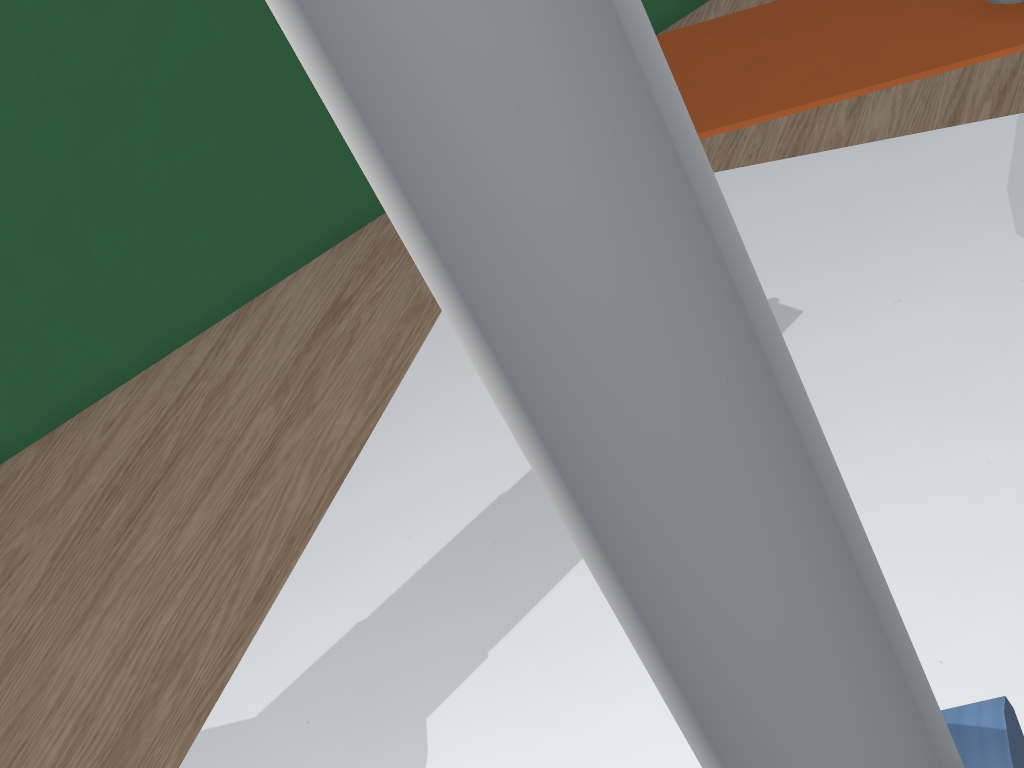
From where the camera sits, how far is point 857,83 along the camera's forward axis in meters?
1.70

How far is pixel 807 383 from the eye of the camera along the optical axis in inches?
44.57

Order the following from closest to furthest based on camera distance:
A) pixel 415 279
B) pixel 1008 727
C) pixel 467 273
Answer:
pixel 467 273, pixel 1008 727, pixel 415 279

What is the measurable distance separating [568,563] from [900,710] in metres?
0.60

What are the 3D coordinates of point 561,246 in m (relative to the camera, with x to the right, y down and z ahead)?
(0.008, -0.021, 0.361)

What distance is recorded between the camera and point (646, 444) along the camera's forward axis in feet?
1.30

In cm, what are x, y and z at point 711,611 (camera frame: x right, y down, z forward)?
(3.7, 4.2, 42.9)

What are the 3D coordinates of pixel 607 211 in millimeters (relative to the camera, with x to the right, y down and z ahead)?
(15, -27, 360)

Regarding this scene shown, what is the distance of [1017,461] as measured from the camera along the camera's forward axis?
1.01 meters

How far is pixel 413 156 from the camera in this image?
350 mm

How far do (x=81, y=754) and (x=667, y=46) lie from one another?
1259mm

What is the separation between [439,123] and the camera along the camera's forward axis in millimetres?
342

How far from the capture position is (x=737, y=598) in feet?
1.40

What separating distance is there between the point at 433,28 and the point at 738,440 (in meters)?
0.11

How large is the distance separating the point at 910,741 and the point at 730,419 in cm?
11.4

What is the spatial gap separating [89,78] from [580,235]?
3170 mm

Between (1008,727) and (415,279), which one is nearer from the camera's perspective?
(1008,727)

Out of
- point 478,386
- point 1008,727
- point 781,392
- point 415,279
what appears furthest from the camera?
point 415,279

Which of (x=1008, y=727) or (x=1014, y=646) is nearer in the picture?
(x=1008, y=727)

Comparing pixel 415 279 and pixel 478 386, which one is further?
pixel 415 279

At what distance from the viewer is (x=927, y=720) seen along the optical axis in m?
0.48

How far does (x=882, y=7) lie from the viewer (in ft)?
5.92

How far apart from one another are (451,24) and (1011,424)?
750 mm
